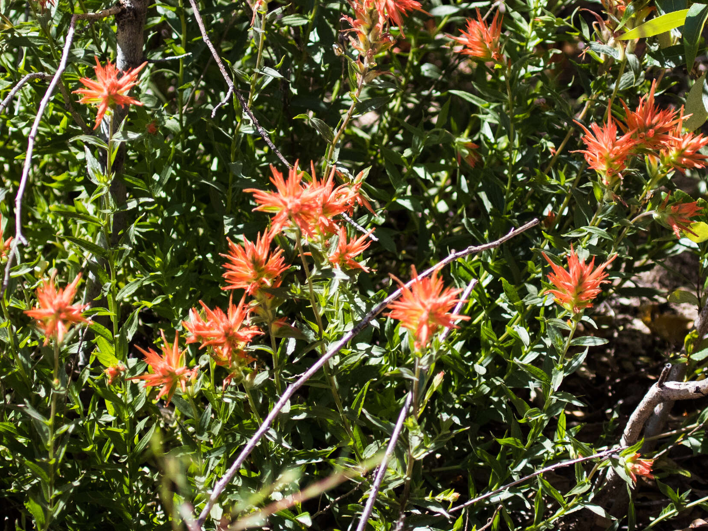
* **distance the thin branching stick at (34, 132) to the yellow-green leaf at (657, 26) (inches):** 18
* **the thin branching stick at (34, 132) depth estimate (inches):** 29
